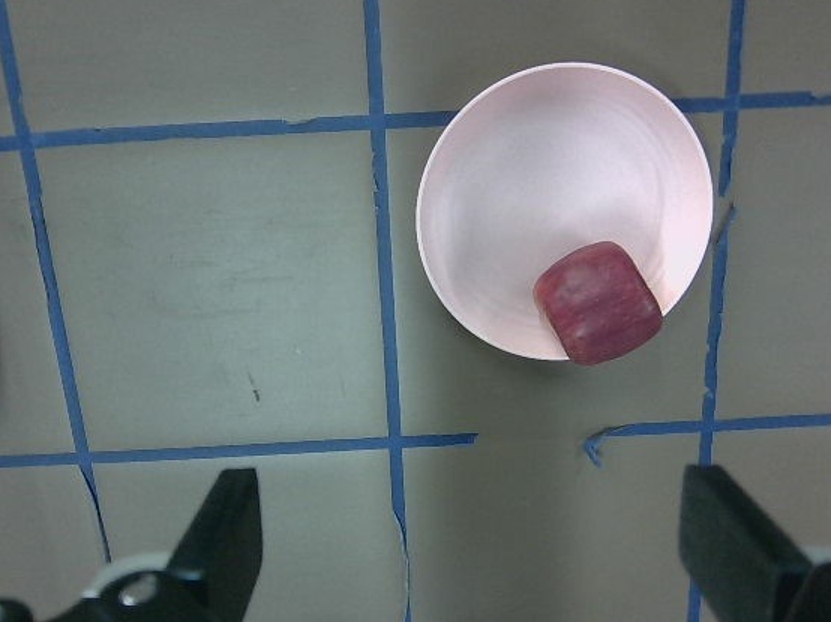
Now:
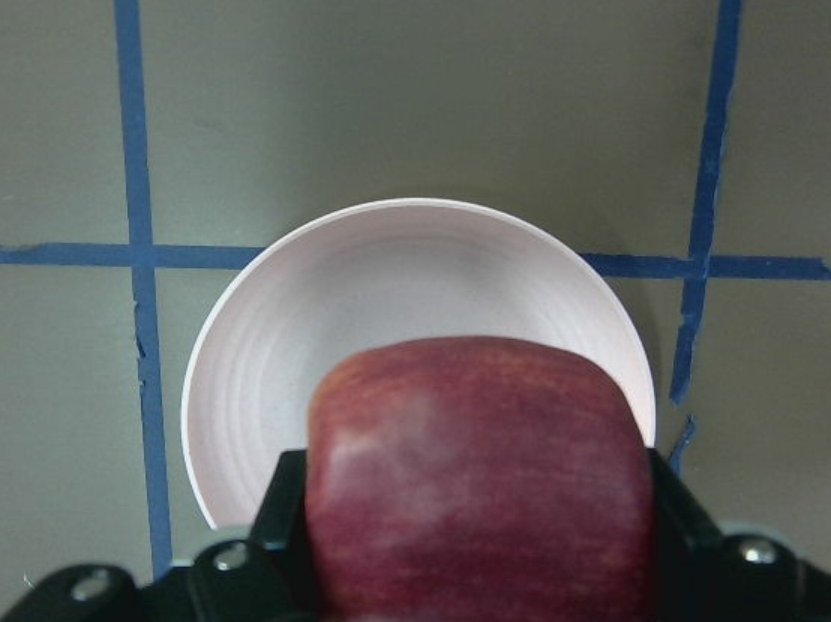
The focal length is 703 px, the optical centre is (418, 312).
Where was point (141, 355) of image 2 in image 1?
[377, 189]
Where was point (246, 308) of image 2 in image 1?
[453, 144]
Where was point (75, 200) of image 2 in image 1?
[335, 87]
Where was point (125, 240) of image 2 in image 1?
[366, 112]
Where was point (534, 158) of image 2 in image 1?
[625, 37]
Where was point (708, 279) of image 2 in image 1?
[739, 110]
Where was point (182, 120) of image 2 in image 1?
[403, 29]
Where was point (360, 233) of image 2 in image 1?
[523, 90]
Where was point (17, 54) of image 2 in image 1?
out of view
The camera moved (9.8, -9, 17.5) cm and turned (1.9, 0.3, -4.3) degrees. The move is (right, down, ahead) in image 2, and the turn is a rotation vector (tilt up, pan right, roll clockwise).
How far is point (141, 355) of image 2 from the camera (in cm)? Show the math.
Same point in image 1: (377, 189)
Lens distortion: small
Corrected for the turn = (377, 189) rotated by (-1.9, -0.3, 4.3) degrees = (382, 210)
Shift in x = 382 - 141 = 241 px
Pixels from centre = 382 - 418 = -36 px
Depth = (focal length * move right - pixels from centre * move ahead) / shift = (703 * 9.8 - (-36) * 17.5) / 241 = (6889.4 - (-630)) / 241 = 7519.4 / 241 = 31.2 cm
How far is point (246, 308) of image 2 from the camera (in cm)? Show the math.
Same point in image 1: (453, 144)
Lens distortion: small
Corrected for the turn = (453, 144) rotated by (-1.9, -0.3, 4.3) degrees = (461, 171)
Shift in x = 461 - 246 = 215 px
Pixels from centre = 461 - 418 = 43 px
Depth = (focal length * move right - pixels from centre * move ahead) / shift = (703 * 9.8 - 43 * 17.5) / 215 = (6889.4 - 752.5) / 215 = 6136.9 / 215 = 28.5 cm
